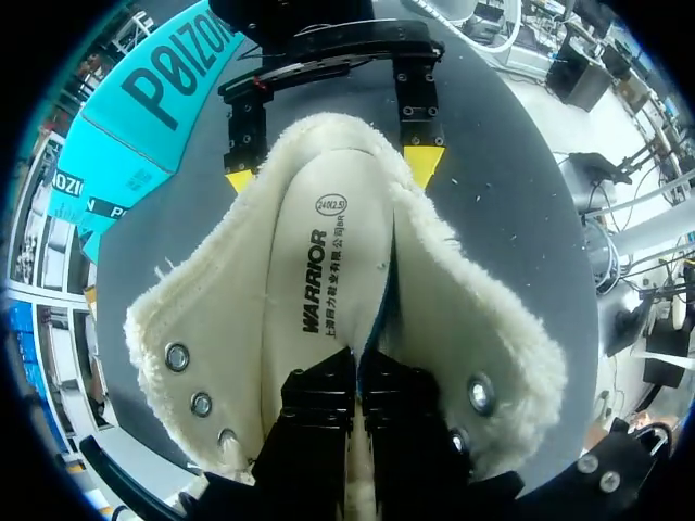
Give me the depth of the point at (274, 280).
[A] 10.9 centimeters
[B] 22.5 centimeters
[A]

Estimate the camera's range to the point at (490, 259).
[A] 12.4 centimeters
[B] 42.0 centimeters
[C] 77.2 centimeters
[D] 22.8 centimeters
[A]

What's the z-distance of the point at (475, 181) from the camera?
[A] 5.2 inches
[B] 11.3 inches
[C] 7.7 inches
[A]

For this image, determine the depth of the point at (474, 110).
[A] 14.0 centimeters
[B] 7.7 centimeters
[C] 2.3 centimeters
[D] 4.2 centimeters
[A]

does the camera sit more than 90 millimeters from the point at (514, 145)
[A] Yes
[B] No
[A]

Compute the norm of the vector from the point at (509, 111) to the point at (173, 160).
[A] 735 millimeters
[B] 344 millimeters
[B]

